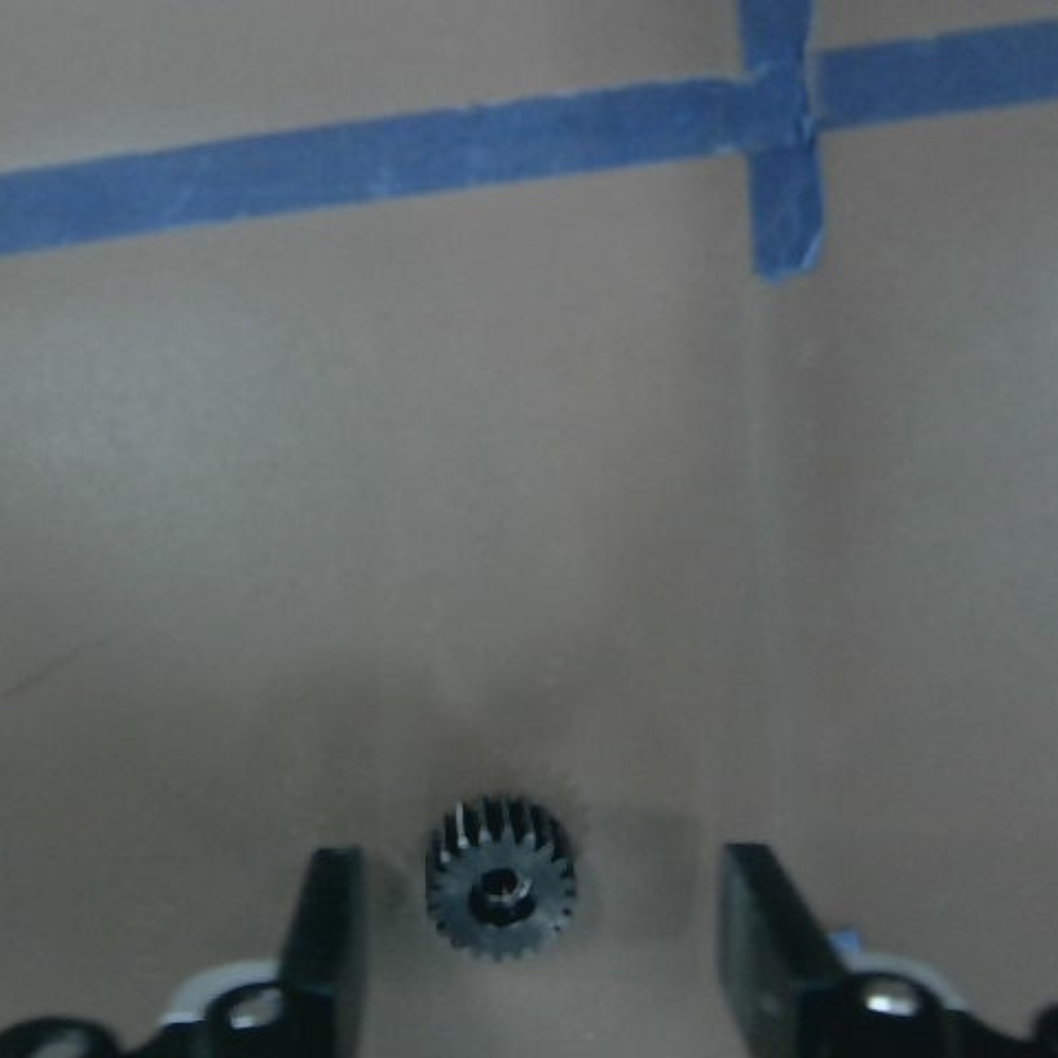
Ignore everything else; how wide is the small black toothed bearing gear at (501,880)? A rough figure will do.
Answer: 0.02 metres
